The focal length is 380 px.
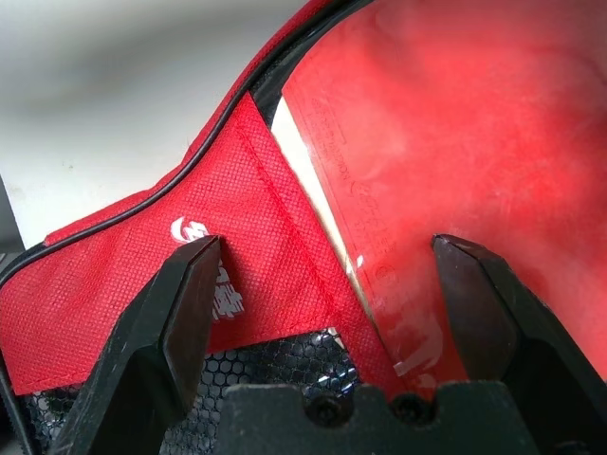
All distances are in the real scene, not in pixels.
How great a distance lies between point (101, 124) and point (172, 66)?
0.121 feet

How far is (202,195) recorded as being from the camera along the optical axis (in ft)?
0.421

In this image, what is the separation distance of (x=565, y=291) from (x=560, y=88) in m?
0.069

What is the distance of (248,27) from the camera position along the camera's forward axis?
0.476 ft

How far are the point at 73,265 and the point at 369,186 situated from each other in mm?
107

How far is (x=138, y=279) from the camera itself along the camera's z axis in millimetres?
126

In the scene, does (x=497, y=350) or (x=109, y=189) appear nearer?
(x=497, y=350)

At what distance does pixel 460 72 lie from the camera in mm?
129

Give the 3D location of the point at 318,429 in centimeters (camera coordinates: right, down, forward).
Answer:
(0.3, 3.1, 5.6)

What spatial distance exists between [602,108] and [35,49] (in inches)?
8.54

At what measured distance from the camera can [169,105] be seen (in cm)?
14.6

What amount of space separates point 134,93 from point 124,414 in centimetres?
12.5

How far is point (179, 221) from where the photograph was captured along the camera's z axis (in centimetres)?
12.8

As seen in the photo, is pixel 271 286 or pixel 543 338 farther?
pixel 271 286

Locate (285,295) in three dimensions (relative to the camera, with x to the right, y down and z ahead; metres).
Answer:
(-0.004, 0.022, 0.122)

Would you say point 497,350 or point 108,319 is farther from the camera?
point 108,319

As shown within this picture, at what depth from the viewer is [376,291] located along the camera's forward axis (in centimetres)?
12.4

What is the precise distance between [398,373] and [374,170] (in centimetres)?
6.7

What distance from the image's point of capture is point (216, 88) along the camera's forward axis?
14.4 cm

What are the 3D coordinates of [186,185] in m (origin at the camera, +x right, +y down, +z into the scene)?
(-0.039, -0.015, 0.130)

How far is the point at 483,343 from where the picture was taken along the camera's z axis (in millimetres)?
90
